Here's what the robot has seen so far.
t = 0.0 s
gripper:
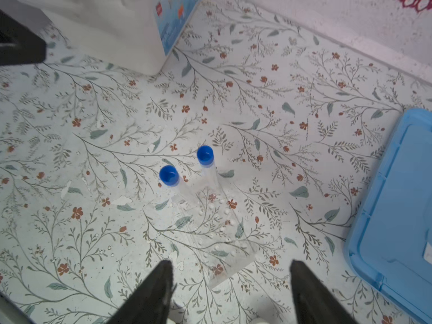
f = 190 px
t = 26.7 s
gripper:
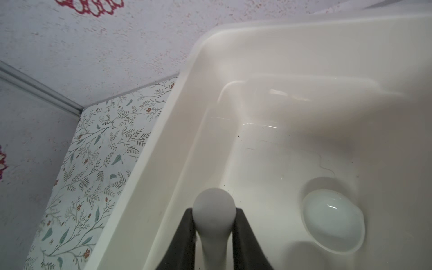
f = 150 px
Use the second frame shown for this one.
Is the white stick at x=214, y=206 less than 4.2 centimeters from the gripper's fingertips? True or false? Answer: True
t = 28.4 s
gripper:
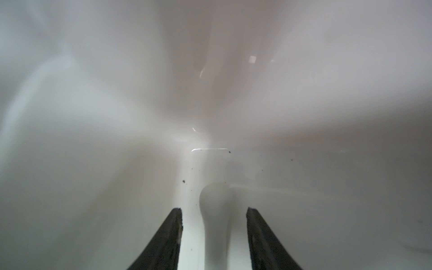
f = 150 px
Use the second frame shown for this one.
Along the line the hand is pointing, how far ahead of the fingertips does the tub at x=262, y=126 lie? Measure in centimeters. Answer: 20.0 centimeters
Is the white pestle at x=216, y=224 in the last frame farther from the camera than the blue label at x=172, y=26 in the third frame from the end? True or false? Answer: False
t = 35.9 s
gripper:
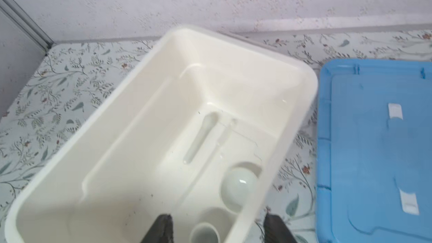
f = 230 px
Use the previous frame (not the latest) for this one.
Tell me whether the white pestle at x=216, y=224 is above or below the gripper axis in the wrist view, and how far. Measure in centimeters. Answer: Down 3.0 centimeters
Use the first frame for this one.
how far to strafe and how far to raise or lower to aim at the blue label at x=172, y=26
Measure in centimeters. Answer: Left 11.4 centimeters and up 14.9 centimeters
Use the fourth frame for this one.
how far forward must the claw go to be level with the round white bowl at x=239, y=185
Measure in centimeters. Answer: 21.0 centimeters
